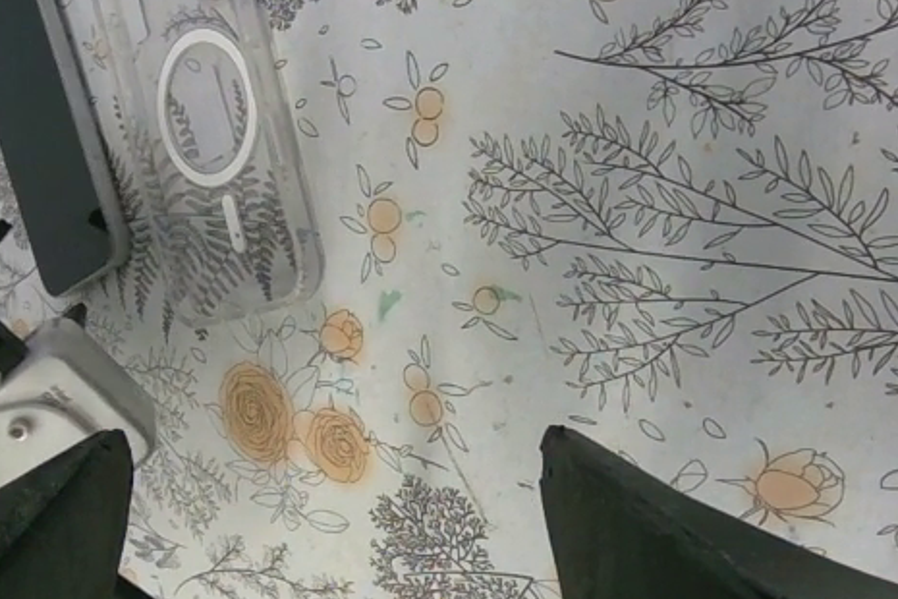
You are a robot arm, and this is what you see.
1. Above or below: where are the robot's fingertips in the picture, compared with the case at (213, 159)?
Below
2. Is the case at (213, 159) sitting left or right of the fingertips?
Left
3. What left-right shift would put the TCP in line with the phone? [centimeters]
Left by 12.3 cm
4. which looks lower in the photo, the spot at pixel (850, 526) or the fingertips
The spot at pixel (850, 526)
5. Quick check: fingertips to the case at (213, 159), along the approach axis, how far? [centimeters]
16.3 cm
